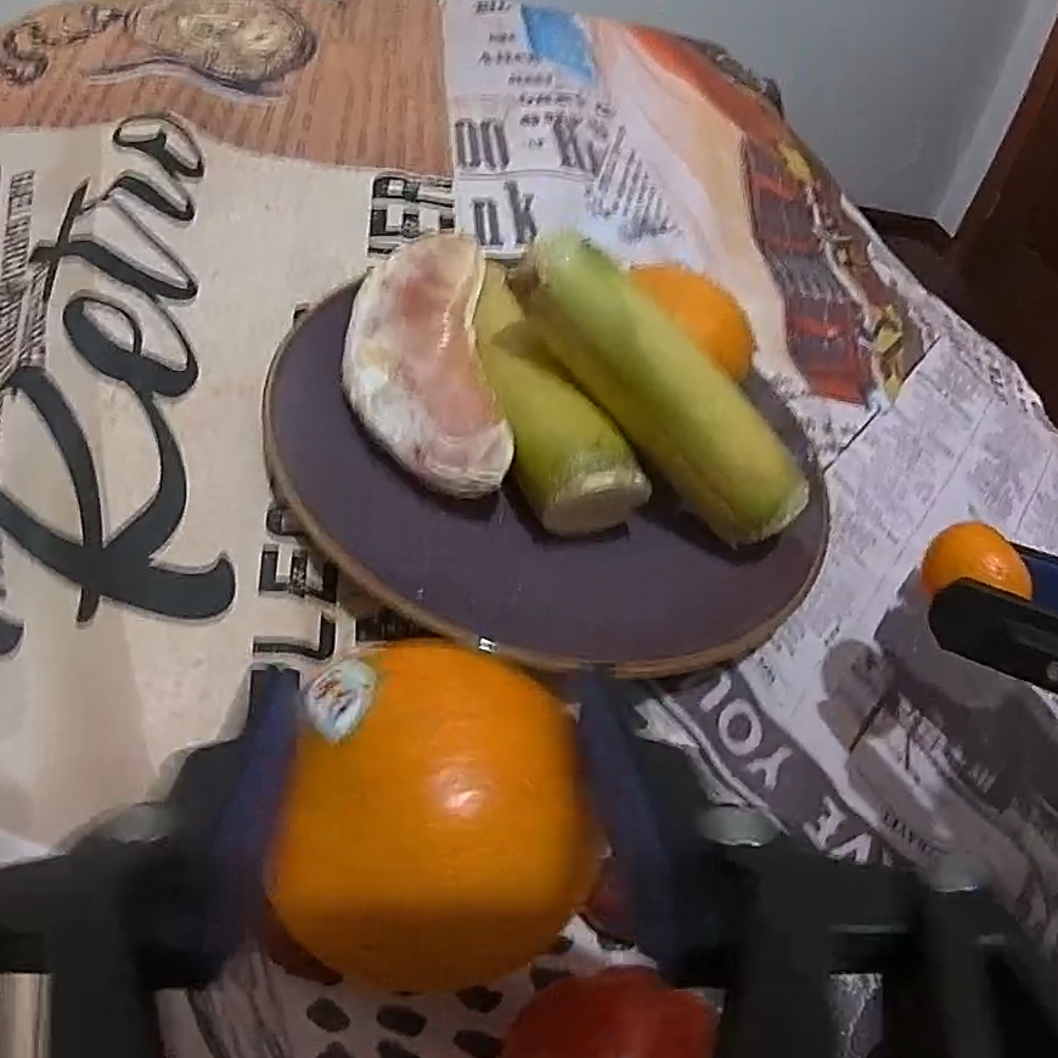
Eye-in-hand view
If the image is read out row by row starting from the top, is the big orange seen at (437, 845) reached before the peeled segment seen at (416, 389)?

no

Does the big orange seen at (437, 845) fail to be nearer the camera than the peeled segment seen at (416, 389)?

no

